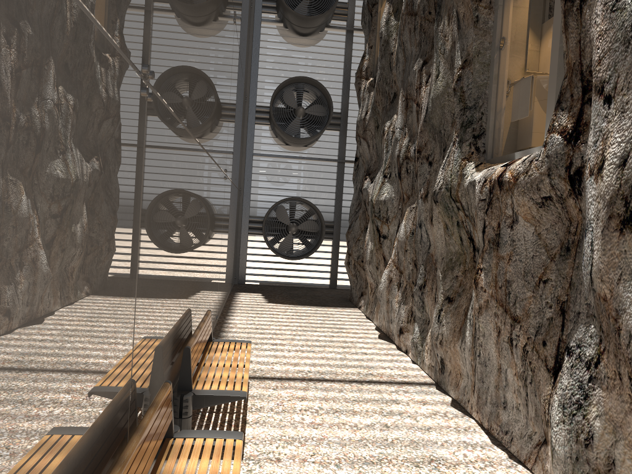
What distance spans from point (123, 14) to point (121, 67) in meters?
0.22

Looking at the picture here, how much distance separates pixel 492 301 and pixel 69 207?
4.01m

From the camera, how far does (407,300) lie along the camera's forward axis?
8237mm

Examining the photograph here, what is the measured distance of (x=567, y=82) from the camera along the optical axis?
4191 millimetres

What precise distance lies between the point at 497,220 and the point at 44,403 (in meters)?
4.10

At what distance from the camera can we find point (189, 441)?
3.40 meters

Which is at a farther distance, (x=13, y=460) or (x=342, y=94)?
(x=342, y=94)

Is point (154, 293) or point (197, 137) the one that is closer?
point (154, 293)

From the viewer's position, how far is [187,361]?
4360 mm

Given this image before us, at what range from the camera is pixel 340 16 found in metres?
15.2

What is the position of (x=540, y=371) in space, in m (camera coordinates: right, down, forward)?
(1.73, 1.04, 4.22)

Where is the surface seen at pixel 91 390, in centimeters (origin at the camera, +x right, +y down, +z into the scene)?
(-91, 62, 222)

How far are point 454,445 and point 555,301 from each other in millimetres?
1560

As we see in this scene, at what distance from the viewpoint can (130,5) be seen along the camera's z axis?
8.03 ft

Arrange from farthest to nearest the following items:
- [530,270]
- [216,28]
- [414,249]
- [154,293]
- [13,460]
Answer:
[414,249] → [216,28] → [530,270] → [154,293] → [13,460]

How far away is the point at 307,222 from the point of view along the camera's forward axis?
46.7 feet

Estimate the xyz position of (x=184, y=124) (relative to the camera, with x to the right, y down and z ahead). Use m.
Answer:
(-1.02, -0.87, 4.25)

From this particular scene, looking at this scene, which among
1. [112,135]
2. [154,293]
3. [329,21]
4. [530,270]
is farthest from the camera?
[329,21]

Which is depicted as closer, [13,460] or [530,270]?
[13,460]

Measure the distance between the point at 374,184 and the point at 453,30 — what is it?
433cm

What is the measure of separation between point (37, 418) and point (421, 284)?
6.28 metres

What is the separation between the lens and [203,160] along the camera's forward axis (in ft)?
18.7

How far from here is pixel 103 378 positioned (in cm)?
239
